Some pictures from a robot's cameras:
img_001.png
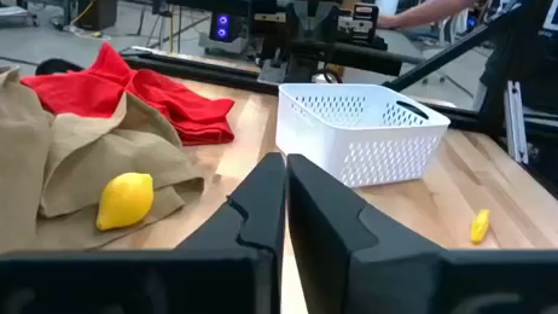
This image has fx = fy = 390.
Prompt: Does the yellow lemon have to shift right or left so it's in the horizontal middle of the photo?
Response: Right

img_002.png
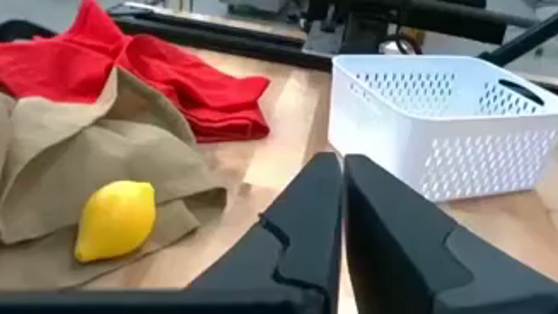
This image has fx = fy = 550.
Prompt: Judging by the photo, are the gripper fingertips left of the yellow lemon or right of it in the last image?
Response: Right

